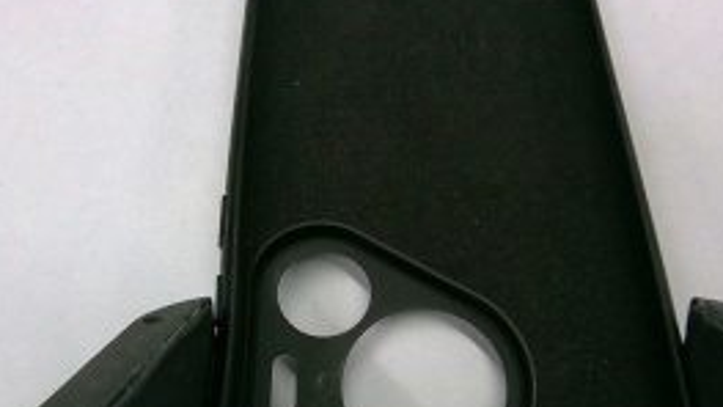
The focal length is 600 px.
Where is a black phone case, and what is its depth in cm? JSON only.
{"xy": [432, 158], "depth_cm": 11.5}
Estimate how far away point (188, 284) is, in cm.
11.5
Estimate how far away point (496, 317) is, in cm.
9.8
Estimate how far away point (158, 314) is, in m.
0.09
